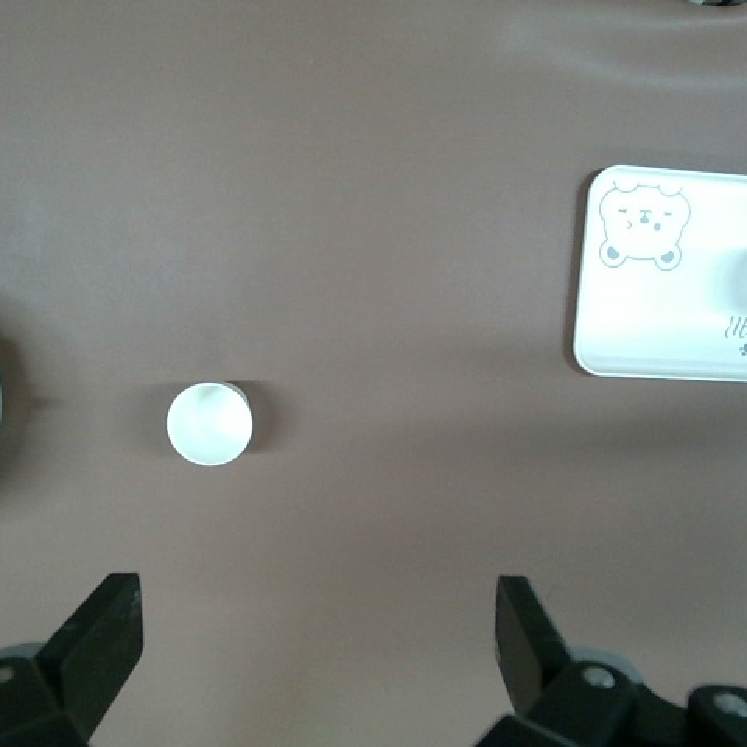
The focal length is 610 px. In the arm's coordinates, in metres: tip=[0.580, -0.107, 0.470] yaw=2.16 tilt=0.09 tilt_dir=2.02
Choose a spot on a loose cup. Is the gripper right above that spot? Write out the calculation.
Loose cup: pixel (207, 425)
Where the gripper would land: (307, 395)
Gap right in the picture ≈ -0.092 m
Gap up in the picture ≈ -0.015 m
Picture right, in the arm's axes = (cos(yaw), sin(yaw)) = (cos(2.16), sin(2.16)) = (-0.556, 0.831)
Picture up, in the arm's axes = (-sin(yaw), cos(yaw)) = (-0.831, -0.556)
Move = gap right × picture right + gap up × picture up = -0.092 × (-0.556, 0.831) + (-0.015) × (-0.831, -0.556) = (0.064, -0.068) m
Goal = tip + move = (0.580, -0.107) + (0.064, -0.068) = (0.644, -0.175) m
Distance to move = √(0.064² + (-0.068)²) = 0.093 m
Lined up (within 0.02 m)? 0.093 ≥ 0.02, so no
